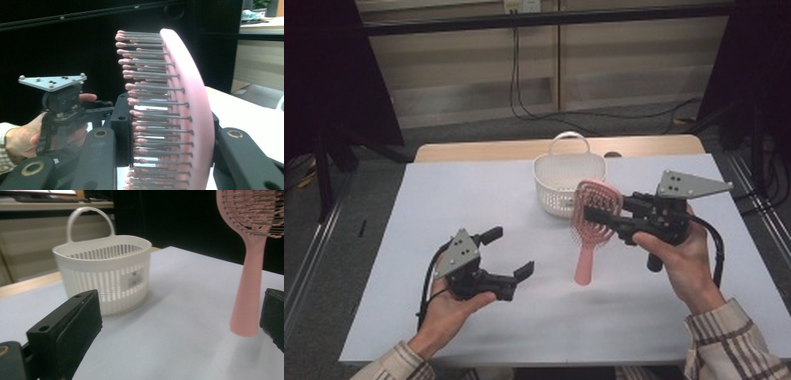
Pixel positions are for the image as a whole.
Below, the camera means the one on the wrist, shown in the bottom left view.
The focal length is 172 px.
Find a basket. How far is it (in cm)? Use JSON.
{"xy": [104, 271], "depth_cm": 23.8}
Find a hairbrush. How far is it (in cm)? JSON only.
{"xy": [248, 288], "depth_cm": 17.4}
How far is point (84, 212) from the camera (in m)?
1.382
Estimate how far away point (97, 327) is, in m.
0.089
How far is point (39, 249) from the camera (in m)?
1.264
